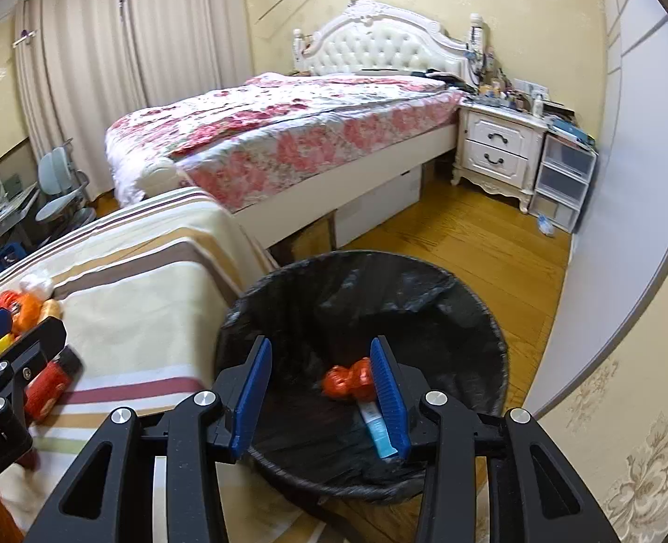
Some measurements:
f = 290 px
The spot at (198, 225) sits 299 millimetres from the camera.
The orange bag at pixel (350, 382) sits 324 millimetres from the camera.
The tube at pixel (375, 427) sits 293 millimetres from the camera.
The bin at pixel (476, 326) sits 266 millimetres from the camera.
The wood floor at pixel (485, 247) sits 1232 millimetres from the camera.
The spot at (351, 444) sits 280 millimetres from the camera.
